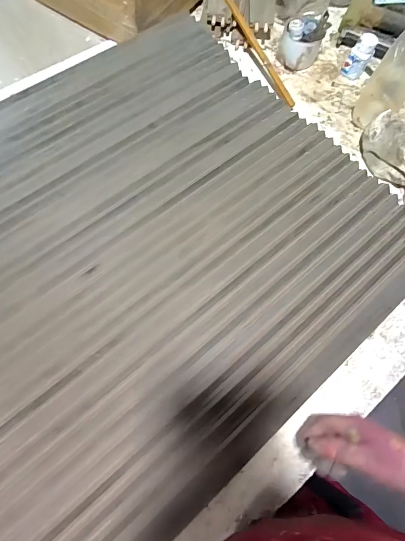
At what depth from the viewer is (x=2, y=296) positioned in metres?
0.372

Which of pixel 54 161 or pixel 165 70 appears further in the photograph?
pixel 165 70

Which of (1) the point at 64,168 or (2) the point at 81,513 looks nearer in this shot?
(2) the point at 81,513

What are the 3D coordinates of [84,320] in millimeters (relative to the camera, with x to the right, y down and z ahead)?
(-151, 64, 373)

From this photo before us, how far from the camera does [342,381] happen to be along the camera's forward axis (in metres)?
0.411

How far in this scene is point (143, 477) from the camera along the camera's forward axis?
0.325m

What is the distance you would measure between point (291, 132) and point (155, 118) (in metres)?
0.231

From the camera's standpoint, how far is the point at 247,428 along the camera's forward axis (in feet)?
1.133

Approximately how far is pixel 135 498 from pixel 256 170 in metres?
0.456

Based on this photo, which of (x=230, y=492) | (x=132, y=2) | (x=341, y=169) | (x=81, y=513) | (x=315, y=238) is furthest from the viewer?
(x=132, y=2)

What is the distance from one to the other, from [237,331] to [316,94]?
55.4 cm

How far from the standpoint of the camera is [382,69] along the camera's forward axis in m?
0.508

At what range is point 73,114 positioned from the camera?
18.79 inches

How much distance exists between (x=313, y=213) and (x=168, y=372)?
1.008 feet

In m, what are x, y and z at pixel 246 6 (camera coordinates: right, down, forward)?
(0.096, -0.577, 0.637)

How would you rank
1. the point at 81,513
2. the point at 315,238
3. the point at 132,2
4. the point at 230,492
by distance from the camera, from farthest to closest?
the point at 132,2
the point at 315,238
the point at 230,492
the point at 81,513

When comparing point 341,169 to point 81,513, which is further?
point 341,169

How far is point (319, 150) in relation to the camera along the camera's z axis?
0.483 m

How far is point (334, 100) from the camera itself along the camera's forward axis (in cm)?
62.0

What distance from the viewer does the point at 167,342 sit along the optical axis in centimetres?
37.3

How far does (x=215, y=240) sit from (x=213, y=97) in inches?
10.96

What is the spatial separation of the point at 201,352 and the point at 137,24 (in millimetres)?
621

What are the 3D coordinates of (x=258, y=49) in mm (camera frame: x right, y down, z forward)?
(117, -461, 608)
